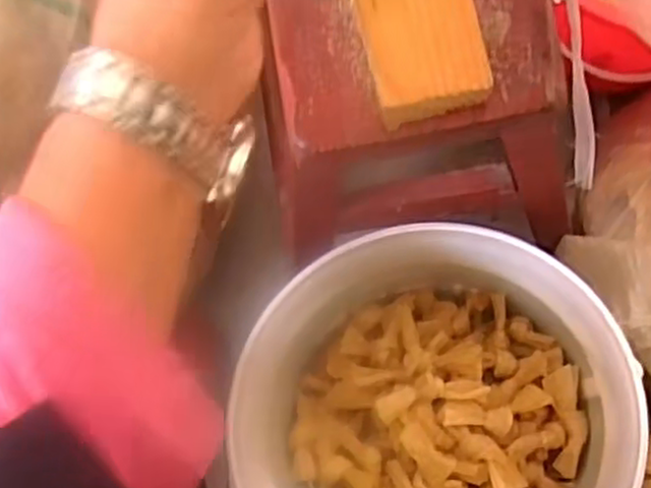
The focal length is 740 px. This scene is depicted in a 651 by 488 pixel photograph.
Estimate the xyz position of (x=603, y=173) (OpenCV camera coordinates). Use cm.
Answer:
(22.4, -5.3, 60.4)

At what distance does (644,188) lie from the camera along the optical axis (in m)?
0.580

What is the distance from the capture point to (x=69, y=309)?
214 millimetres

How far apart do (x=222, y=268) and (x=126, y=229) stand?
50.1cm

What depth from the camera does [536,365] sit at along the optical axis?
0.549 metres

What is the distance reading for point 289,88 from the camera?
0.336 m

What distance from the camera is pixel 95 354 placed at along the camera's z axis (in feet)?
0.711

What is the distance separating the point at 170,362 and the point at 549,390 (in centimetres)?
36.7

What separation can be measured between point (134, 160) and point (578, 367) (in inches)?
16.17

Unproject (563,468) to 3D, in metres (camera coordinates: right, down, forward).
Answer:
(0.182, 0.171, 0.534)

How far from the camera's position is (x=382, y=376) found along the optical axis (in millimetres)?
562

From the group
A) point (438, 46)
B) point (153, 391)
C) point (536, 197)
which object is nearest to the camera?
point (153, 391)

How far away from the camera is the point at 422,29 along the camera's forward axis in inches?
12.29

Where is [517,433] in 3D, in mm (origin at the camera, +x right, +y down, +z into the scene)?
(146, 145, 538)

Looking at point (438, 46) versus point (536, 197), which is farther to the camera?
point (536, 197)

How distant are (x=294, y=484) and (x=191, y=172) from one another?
38.8 cm

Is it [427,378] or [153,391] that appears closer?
[153,391]

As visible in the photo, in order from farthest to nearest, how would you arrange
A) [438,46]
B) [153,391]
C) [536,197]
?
[536,197] > [438,46] > [153,391]

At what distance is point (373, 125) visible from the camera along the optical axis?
324 mm

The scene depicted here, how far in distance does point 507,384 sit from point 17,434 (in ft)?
1.363

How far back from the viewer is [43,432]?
0.688ft
